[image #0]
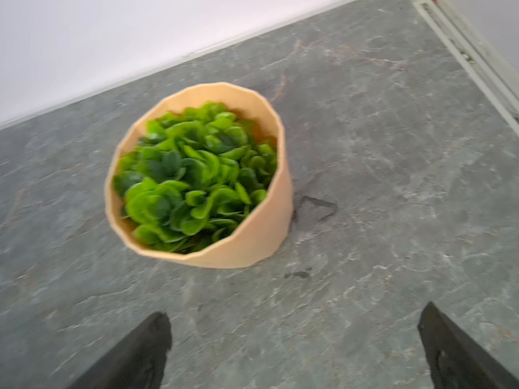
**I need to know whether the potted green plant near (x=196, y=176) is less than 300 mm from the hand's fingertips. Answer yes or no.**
yes

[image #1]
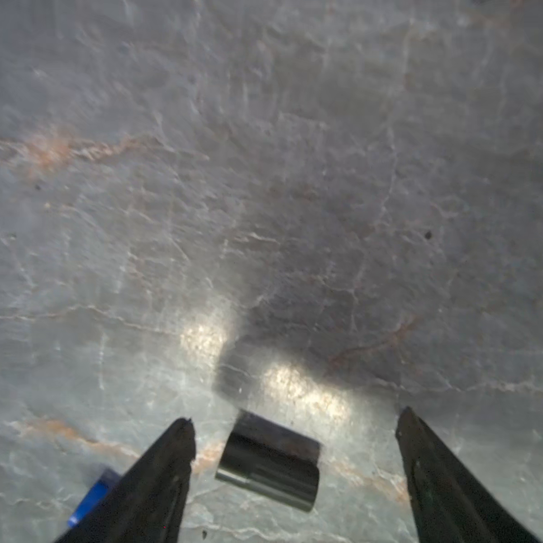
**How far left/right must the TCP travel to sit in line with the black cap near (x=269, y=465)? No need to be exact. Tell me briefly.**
Should be 9 mm left.

